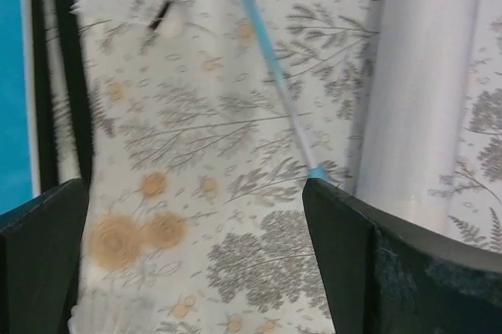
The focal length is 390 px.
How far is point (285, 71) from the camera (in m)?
0.324
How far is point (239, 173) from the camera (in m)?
0.321
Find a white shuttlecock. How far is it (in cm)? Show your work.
Position in the image: (112, 325)
Edges: (70, 331), (155, 331)
Size in the image = 155 − 70 = 85 px
Physical size ≈ 6.8 cm
Distance = focal length × physical size / size in the image = 390 × 6.8 / 85 = 31.2 cm
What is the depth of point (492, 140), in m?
0.344
